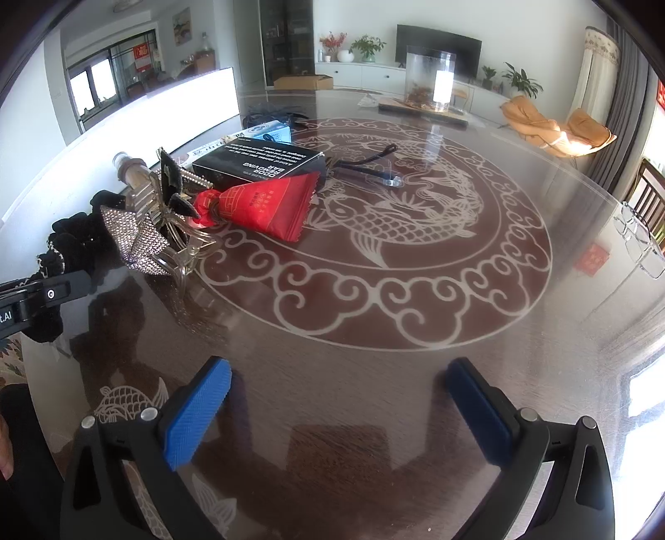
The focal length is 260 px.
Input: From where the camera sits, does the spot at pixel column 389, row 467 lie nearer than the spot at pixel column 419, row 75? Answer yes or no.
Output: yes
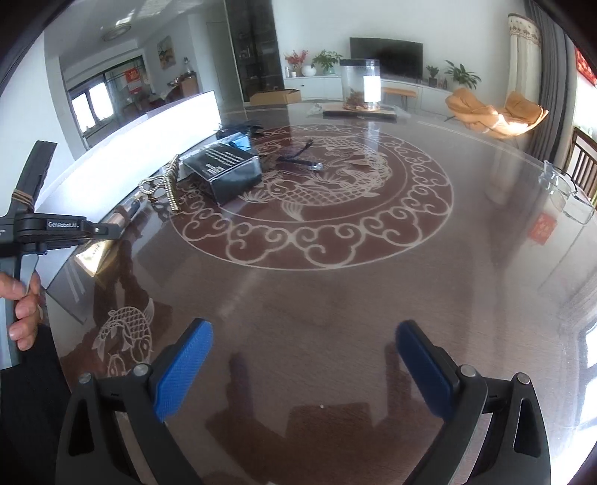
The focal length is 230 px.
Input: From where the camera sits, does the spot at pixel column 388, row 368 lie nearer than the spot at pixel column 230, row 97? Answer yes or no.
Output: yes
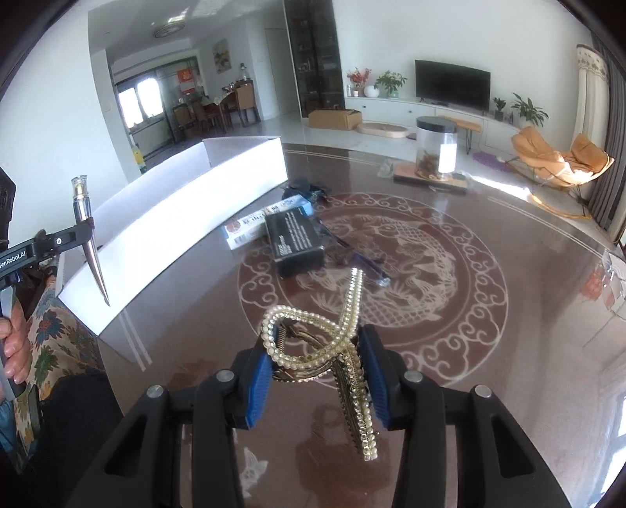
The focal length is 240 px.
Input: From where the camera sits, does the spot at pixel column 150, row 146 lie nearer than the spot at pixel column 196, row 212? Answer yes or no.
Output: no
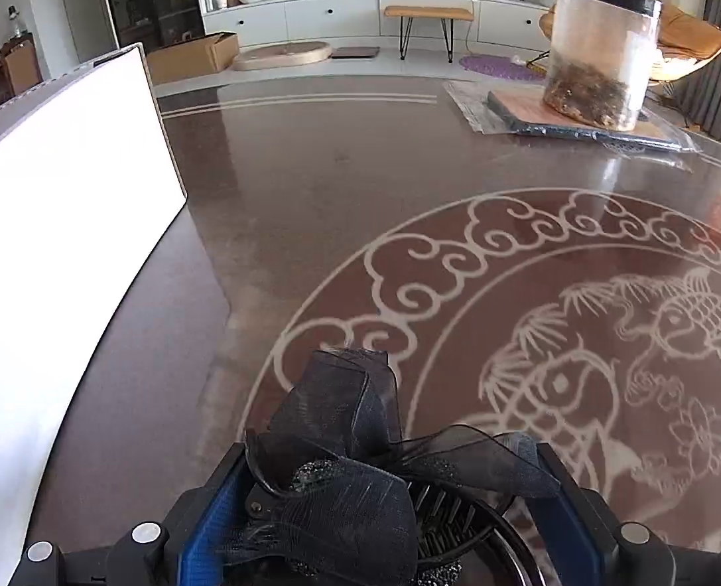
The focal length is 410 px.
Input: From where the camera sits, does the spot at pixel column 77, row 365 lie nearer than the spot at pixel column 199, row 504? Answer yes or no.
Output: no
